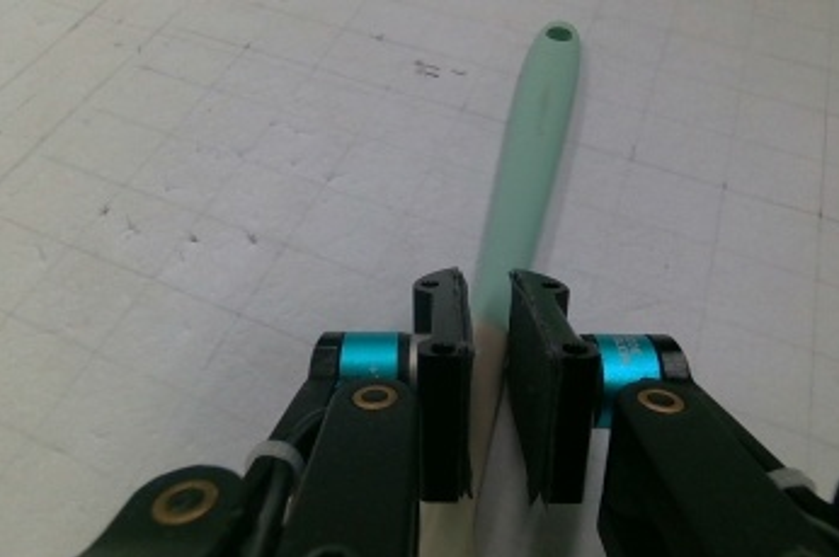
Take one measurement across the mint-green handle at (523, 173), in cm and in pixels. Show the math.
Actual span ≈ 1.5 cm
Endpoints: (498, 167), (555, 181)
Span in the image = sqrt((555 - 498)^2 + (181 - 167)^2) = 59 px
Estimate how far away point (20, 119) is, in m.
0.15
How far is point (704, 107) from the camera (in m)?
0.15
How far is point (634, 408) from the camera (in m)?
0.07
